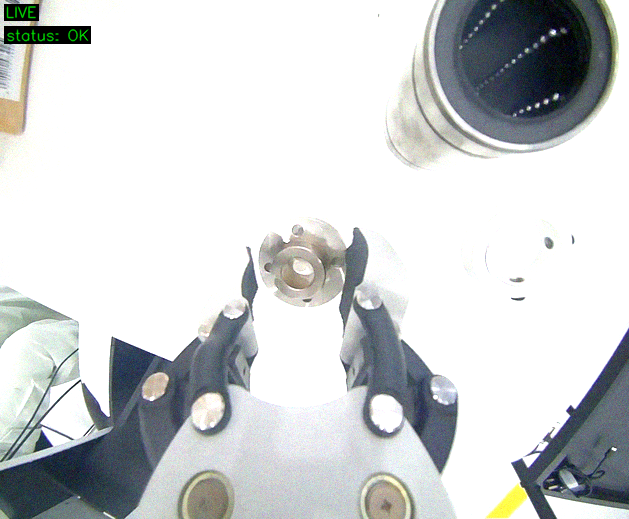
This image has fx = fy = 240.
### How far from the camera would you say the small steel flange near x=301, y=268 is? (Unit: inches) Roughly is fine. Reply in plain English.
The estimated depth of the small steel flange near x=301, y=268 from the camera is 5in.

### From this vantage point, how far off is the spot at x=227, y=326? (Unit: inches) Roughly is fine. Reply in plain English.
The distance between the lens and the spot at x=227, y=326 is 3in.

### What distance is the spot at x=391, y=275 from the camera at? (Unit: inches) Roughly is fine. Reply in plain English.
From where the picture was taken, the spot at x=391, y=275 is about 4in away.

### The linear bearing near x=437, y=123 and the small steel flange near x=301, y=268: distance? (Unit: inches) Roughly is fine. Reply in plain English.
Measured point to point, the linear bearing near x=437, y=123 and the small steel flange near x=301, y=268 are 3in apart.

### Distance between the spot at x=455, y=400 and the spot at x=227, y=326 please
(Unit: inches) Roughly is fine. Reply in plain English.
Measured point to point, the spot at x=455, y=400 and the spot at x=227, y=326 are 3in apart.

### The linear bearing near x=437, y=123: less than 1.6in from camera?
No

